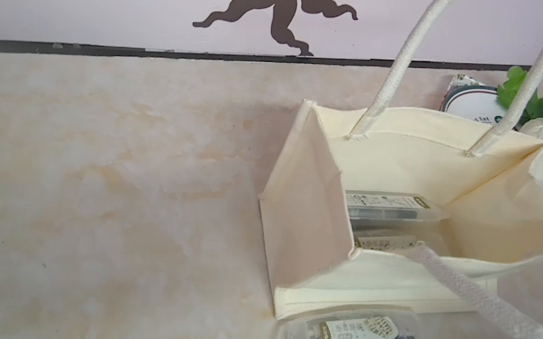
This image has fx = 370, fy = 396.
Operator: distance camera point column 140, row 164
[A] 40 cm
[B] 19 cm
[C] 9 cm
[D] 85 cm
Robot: [A]
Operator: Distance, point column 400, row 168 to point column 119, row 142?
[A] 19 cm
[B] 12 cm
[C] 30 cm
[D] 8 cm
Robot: [C]
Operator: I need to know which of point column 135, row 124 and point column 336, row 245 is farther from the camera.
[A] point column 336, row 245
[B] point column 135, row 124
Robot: [B]
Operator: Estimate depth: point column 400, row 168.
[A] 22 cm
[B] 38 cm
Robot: [B]
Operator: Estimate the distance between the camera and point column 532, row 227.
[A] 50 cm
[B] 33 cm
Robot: [B]
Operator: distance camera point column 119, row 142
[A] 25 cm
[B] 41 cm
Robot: [B]
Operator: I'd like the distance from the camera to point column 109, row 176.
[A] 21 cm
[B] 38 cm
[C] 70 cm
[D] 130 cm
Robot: [B]
